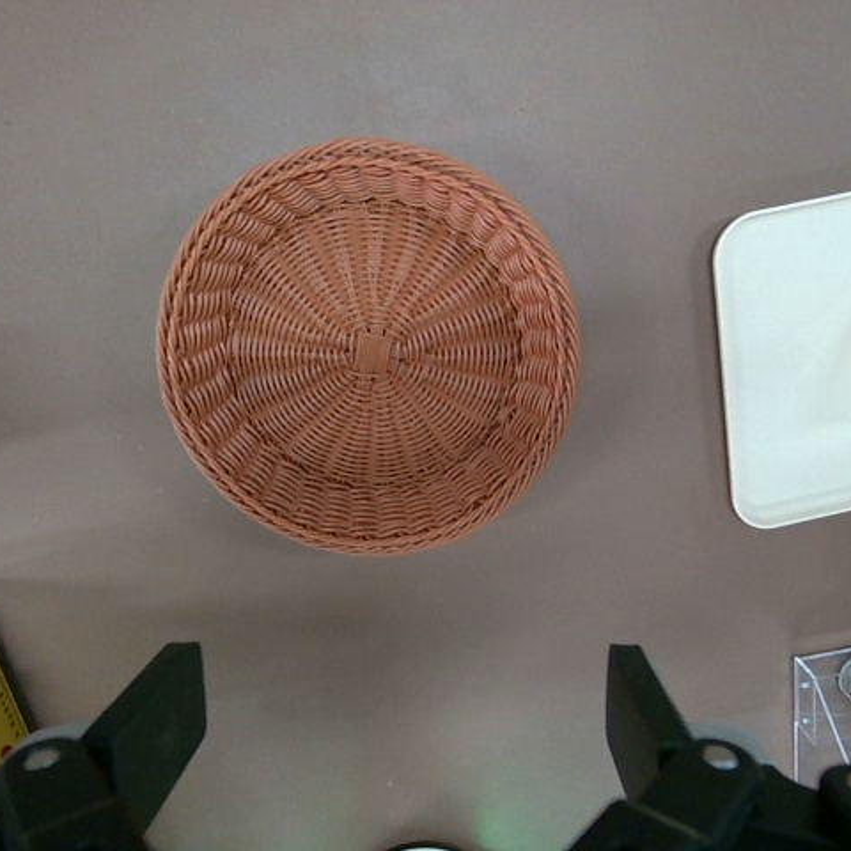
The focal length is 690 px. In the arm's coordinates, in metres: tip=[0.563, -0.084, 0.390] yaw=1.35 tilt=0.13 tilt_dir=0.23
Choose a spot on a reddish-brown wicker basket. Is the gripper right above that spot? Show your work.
Reddish-brown wicker basket: at (371, 344)
Spot straight below the gripper: (415, 368)
Error right in the picture ≈ -0.033 m
Error up in the picture ≈ 0.019 m
Picture right, in the arm's axes = (cos(yaw), sin(yaw)) = (cos(1.35), sin(1.35)) = (0.219, 0.976)
Picture up, in the arm's axes = (-sin(yaw), cos(yaw)) = (-0.976, 0.219)
Move = error right · picture right + error up · picture up = -0.033 · (0.219, 0.976) + 0.019 · (-0.976, 0.219) = (-0.026, -0.028) m
New position = tip + move = (0.563, -0.084) + (-0.026, -0.028) = (0.537, -0.112) m
Length of the move = √((-0.026)² + (-0.028)²) = 0.038 m
Lined up (within 0.02 m)? 0.038 ≥ 0.02, so no
